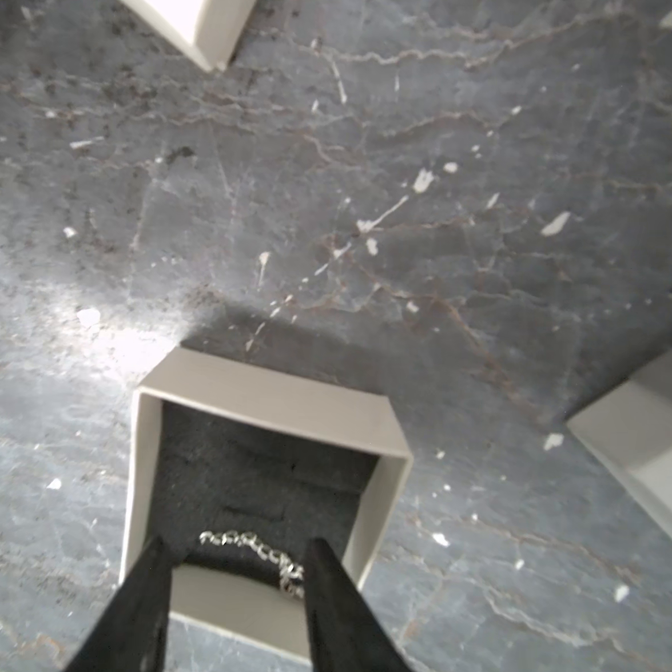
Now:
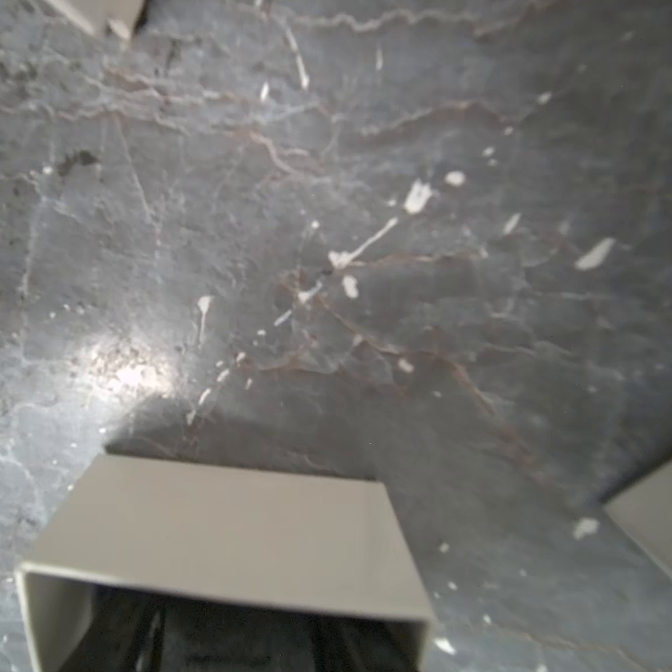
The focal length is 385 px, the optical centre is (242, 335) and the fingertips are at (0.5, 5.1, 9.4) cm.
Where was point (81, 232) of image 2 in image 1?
[179, 204]
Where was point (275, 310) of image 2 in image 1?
[316, 263]
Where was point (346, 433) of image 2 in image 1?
[365, 359]
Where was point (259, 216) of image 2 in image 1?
[307, 194]
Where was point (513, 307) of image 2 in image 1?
[494, 264]
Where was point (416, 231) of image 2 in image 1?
[421, 205]
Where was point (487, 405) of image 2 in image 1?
[474, 339]
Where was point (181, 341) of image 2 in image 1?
[245, 285]
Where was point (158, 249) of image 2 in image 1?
[233, 217]
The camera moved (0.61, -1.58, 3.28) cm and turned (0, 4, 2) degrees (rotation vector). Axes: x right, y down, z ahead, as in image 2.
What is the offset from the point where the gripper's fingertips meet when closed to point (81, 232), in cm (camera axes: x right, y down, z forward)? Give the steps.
Same point in image 1: (179, 204)
Lens distortion: small
Corrected for the turn = (179, 204) rotated by (0, -4, -2) degrees = (146, 205)
Shift in x = 146 - 81 = 65 px
Pixels from centre = 146 - 242 = -96 px
Depth = (focal length * move right - pixels from centre * move ahead) / shift = (385 * 0.61 - (-96) * 3.28) / 65 = (234.85 - (-314.88)) / 65 = 549.73 / 65 = 8.5 cm
Right of the camera: about -3.5 cm
Down from the camera: about -2.1 cm
From the fingertips = (right, down, depth) - fingertips = (-3.5, -2.1, 8.5) - (0.5, 5.1, 9.4) = (-4.0, -7.2, -0.9) cm
If I closed now, would that point be between the fingertips? no
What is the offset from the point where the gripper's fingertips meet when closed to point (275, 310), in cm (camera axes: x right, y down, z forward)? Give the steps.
Same point in image 1: (316, 263)
Lens distortion: small, but non-square pixels can throw off triangulation
Estimated depth: about 8.5 cm
Right of the camera = (x - centre x) * depth / focal length = (275 - 242) * 8.5 / 385 = 0.7 cm
Down from the camera = (y - centre y) * depth / focal length = (310 - 335) * 8.5 / 385 = -0.6 cm
From the fingertips = (right, down, depth) - fingertips = (0.7, -0.6, 8.5) - (0.5, 5.1, 9.4) = (0.2, -5.7, -0.9) cm
If I closed now, would that point be between the fingertips? no
